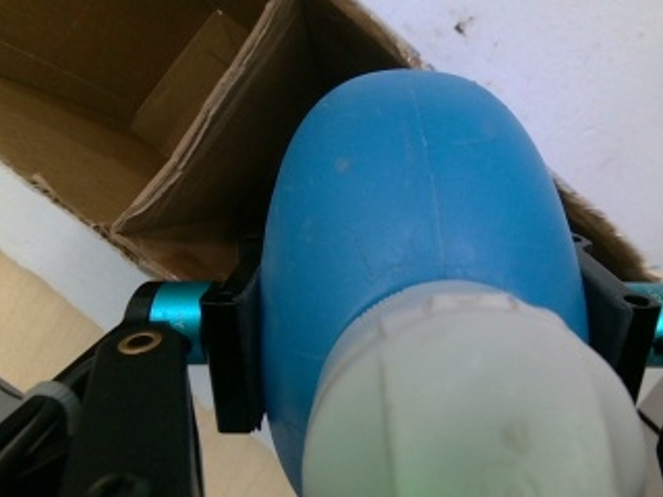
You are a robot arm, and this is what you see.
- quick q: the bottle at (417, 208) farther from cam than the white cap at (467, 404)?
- yes
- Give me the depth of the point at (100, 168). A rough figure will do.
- 18 centimetres
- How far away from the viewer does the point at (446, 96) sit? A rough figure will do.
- 9 centimetres
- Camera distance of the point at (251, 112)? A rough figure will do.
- 16 centimetres
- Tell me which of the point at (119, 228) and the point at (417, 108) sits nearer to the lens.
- the point at (417, 108)
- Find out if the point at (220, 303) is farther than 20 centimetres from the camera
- no
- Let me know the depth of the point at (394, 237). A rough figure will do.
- 8 centimetres
